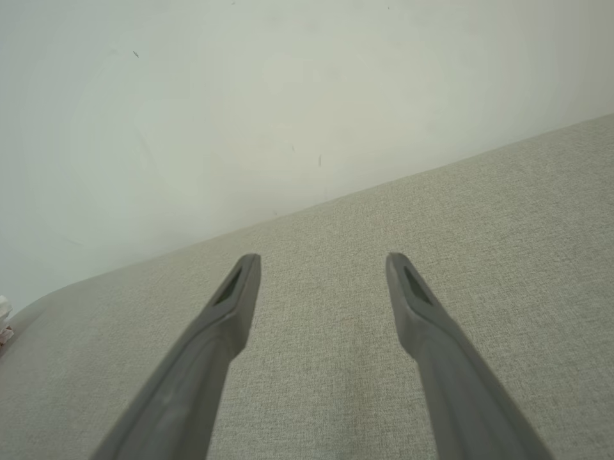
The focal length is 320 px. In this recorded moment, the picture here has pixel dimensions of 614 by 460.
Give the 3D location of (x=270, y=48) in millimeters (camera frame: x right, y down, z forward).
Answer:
(-48, -241, 417)

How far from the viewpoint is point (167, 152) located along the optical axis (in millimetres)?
525

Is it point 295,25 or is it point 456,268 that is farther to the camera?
point 295,25

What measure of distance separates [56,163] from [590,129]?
0.771 meters

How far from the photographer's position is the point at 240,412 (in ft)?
0.653

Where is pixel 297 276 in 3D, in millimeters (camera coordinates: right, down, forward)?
(-8, 41, 279)

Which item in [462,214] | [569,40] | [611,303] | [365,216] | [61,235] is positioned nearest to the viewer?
[611,303]

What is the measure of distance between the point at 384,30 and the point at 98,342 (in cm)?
48.5

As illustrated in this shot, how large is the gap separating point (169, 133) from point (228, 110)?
0.351 feet

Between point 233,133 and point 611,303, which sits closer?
point 611,303

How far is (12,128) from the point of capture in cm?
52.9

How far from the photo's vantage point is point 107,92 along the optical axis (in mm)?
477

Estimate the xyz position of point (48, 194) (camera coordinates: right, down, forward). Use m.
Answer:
(-0.479, -0.066, 0.604)

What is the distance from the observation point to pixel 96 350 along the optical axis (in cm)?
31.9

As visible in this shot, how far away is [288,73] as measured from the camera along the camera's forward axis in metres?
0.433

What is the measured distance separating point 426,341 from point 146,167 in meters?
0.574

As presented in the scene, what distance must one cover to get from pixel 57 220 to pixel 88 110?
26.7cm

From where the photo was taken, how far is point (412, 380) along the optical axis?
169mm

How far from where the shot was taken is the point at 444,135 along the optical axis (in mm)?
458

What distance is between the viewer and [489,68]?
395 mm

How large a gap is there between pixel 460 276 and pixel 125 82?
1.681ft

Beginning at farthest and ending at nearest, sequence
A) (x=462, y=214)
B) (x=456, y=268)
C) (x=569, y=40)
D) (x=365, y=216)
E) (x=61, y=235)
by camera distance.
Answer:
(x=61, y=235) → (x=569, y=40) → (x=365, y=216) → (x=462, y=214) → (x=456, y=268)
